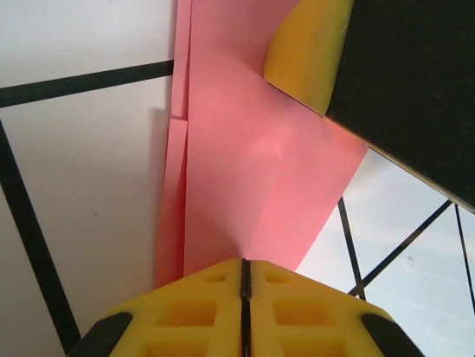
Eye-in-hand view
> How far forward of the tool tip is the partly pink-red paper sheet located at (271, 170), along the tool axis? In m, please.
0.025
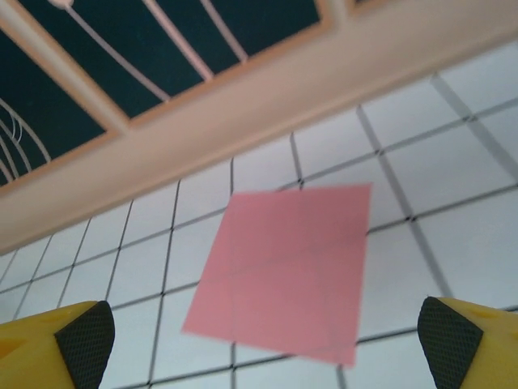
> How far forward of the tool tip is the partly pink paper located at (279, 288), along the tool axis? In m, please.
0.187
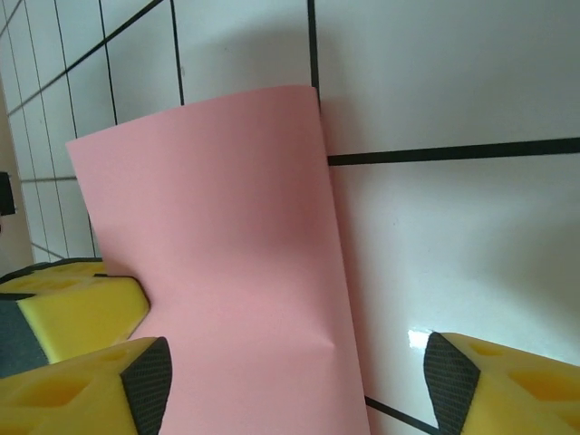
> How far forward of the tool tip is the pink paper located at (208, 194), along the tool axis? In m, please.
0.047
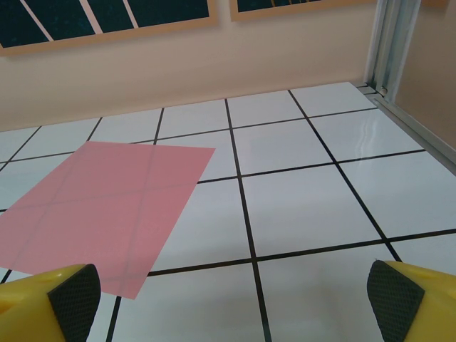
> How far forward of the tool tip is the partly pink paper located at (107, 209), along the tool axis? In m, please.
0.162
